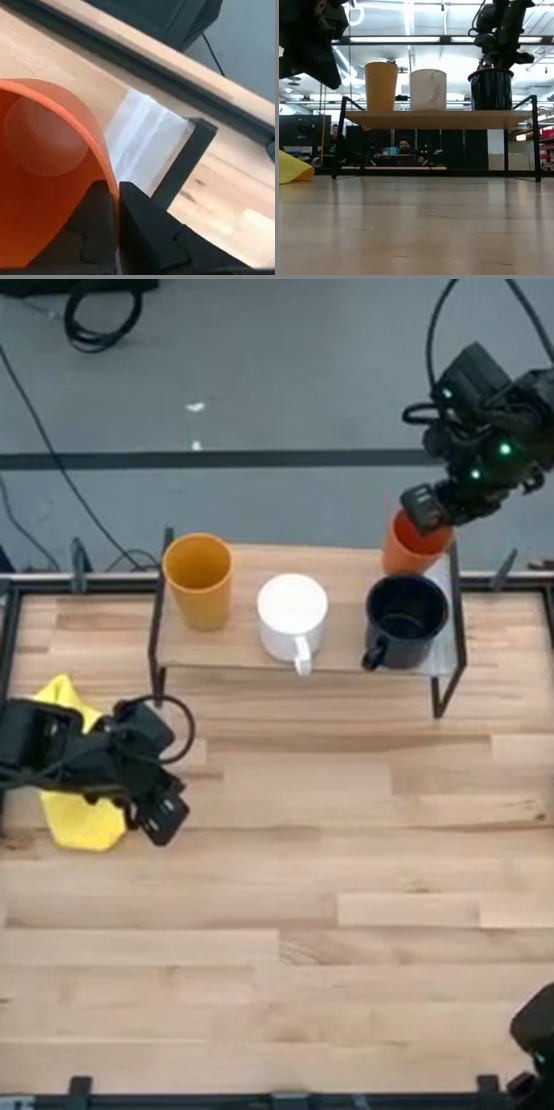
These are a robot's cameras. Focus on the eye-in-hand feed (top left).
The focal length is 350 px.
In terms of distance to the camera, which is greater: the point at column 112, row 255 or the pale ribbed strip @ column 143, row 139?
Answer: Probably the pale ribbed strip @ column 143, row 139.
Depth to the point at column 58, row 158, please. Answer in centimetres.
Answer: I'd estimate 18.0 cm.
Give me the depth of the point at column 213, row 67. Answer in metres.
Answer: That's 1.211 m.
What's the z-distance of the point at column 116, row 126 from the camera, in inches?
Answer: The depth is 9.0 in.
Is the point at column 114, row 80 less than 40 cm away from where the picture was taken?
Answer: Yes.
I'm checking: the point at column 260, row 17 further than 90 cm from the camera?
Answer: Yes.
